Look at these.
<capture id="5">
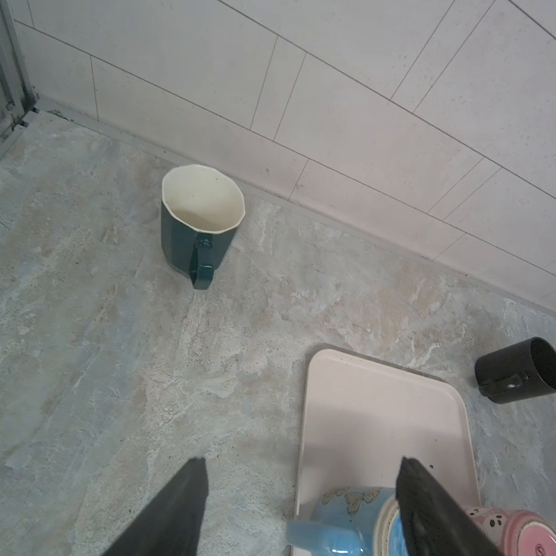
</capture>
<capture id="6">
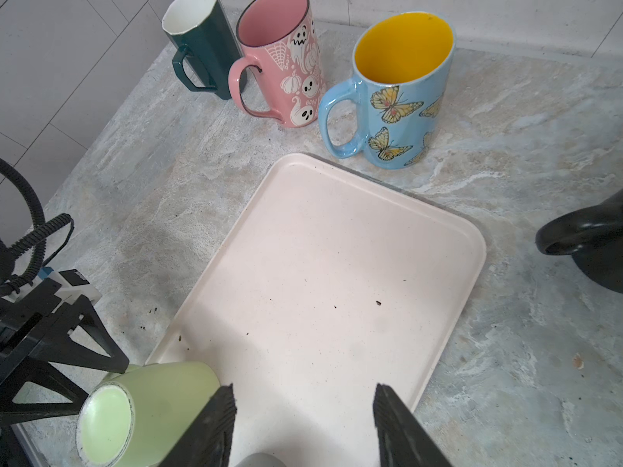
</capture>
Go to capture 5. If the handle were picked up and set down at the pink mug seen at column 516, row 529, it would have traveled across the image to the right.
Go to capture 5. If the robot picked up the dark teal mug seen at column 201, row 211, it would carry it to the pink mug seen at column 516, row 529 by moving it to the right in the frame.
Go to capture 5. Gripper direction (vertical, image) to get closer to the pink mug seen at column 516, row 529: down.
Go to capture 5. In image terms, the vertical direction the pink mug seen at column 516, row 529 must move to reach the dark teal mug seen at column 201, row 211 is up.
